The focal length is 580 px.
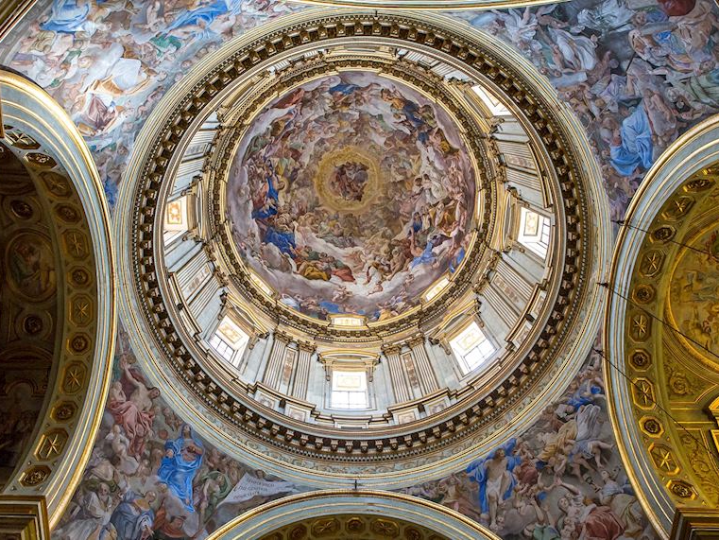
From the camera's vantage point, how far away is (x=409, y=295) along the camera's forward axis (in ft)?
91.5

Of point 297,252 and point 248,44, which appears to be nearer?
point 248,44

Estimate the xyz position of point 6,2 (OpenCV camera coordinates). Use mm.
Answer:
(-5135, -3885, 8414)

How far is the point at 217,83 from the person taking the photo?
52.2ft

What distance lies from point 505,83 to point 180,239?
12258mm

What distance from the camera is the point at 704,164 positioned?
41.9 feet

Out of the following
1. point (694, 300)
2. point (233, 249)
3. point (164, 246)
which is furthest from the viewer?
point (233, 249)

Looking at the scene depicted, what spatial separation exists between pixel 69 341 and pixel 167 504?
16.6 ft

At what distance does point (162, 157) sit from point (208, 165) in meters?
7.17

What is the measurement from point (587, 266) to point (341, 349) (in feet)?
36.9

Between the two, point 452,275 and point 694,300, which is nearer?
point 694,300

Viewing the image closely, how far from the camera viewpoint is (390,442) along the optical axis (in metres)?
18.5

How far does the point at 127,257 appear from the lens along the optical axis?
52.6ft

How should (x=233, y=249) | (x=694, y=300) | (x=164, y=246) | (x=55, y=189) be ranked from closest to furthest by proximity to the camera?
(x=55, y=189)
(x=694, y=300)
(x=164, y=246)
(x=233, y=249)

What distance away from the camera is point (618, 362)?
52.3 ft

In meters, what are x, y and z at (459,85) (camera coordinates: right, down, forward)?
(3.60, -6.62, 20.98)

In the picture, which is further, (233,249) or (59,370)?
(233,249)

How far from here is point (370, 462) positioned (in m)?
18.3

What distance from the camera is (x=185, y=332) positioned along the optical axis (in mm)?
18333

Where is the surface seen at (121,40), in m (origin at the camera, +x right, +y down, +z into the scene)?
(-5.07, -4.89, 12.35)

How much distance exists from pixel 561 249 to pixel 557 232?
67cm

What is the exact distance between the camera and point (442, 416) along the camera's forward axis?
18.9 meters

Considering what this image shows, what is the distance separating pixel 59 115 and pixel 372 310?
18163mm
